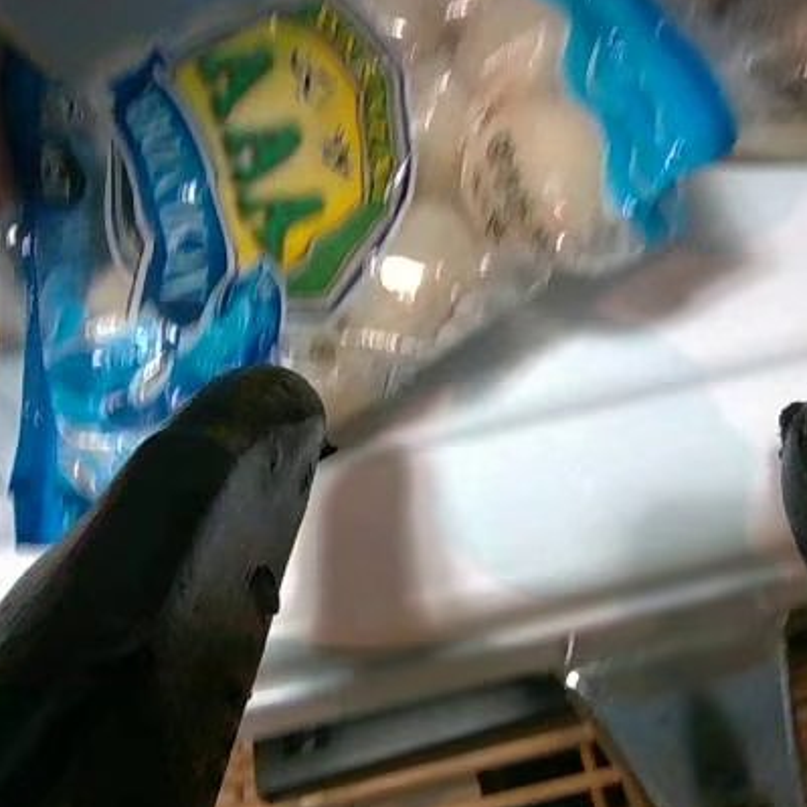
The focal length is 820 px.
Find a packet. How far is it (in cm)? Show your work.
Pixel: (318, 183)
Endpoints: (28, 332), (665, 17)
Span in the image = √((665 - 28)² + (332 - 17)²) = 711 px
Actual span ≈ 11.2 cm
Depth = focal length × actual span / span in the image = 820 × 11.2 / 711 = 12.9 cm
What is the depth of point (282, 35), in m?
0.133
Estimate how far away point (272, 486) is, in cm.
8.4
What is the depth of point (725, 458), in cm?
12.8
